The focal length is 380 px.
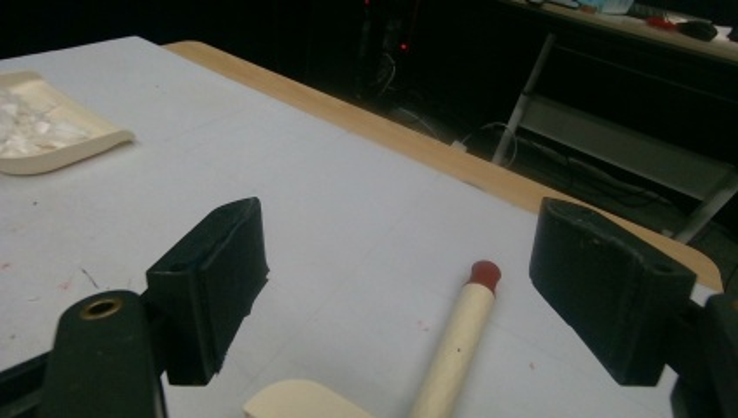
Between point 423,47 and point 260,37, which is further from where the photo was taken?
point 423,47

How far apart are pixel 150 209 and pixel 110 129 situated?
0.449ft

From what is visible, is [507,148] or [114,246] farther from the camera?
[507,148]

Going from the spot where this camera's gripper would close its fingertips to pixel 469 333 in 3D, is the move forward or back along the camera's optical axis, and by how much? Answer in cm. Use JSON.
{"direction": "forward", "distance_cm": 12.1}

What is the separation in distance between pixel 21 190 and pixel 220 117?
0.189m

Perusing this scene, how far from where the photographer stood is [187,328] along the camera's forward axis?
66 mm

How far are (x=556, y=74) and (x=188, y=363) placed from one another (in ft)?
5.318

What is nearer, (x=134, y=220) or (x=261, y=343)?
(x=261, y=343)

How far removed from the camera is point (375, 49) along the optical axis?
1777mm

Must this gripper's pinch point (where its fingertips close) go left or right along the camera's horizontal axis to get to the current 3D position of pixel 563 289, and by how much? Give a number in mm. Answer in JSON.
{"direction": "right", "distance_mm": 36}

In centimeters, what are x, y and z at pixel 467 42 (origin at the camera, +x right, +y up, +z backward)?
(42.9, 71.9, -163.3)

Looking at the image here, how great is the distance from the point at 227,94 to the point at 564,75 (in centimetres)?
134.3

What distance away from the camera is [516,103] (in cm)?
155.2

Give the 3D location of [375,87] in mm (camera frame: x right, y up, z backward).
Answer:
(33, 598, -1875)

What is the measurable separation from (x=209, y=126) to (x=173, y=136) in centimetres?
4.0

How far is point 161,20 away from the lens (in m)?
0.970

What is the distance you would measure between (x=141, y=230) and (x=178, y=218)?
0.087ft

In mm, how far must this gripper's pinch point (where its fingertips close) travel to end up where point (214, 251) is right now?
56

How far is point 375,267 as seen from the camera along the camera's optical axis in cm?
28.8

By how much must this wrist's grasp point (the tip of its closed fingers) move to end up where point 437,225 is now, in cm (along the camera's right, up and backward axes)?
(5.3, -0.8, -22.5)

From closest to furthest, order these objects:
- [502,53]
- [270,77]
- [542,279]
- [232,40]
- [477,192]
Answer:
[542,279]
[477,192]
[270,77]
[232,40]
[502,53]

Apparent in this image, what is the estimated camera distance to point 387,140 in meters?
0.474

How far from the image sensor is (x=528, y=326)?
26.7cm

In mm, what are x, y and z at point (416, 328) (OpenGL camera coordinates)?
(32, -80, -252)

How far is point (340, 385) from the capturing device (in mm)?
215

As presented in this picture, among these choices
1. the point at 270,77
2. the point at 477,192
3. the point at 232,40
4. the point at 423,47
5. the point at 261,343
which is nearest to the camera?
the point at 261,343

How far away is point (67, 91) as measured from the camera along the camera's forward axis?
41.8cm
